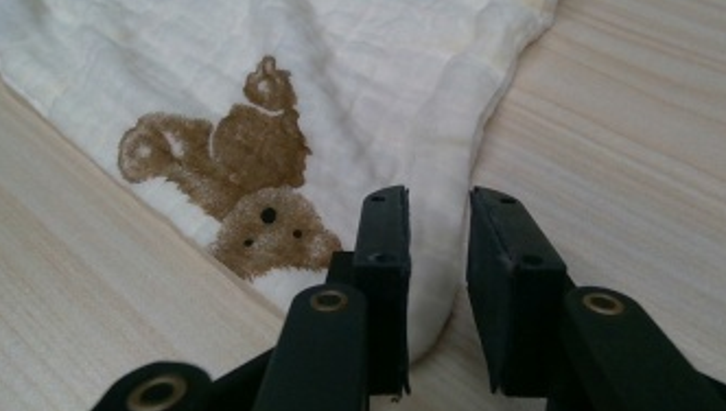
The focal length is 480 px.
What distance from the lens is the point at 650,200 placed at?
0.127 m

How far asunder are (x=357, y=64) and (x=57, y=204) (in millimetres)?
104

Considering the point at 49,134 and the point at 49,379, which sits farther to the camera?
the point at 49,134

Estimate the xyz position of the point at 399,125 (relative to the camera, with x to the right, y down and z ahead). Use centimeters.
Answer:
(1.1, -2.5, 14.8)

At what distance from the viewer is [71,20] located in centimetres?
18.9

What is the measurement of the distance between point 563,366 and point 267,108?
0.121 metres

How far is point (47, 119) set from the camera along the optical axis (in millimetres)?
167

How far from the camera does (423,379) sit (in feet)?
0.376

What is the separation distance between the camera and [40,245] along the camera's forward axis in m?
0.145

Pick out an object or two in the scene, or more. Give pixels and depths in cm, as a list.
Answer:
- cloth [366,36]: 16.7 cm

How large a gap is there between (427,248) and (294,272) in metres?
0.040

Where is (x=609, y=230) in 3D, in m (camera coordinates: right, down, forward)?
(0.066, 0.007, 0.124)

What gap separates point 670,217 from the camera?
124 mm

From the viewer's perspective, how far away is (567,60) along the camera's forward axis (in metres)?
0.152

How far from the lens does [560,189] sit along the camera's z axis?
0.431 ft

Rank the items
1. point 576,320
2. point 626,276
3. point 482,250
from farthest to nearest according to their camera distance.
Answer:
1. point 626,276
2. point 482,250
3. point 576,320

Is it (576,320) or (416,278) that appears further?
(416,278)

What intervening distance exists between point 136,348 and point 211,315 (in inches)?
0.79
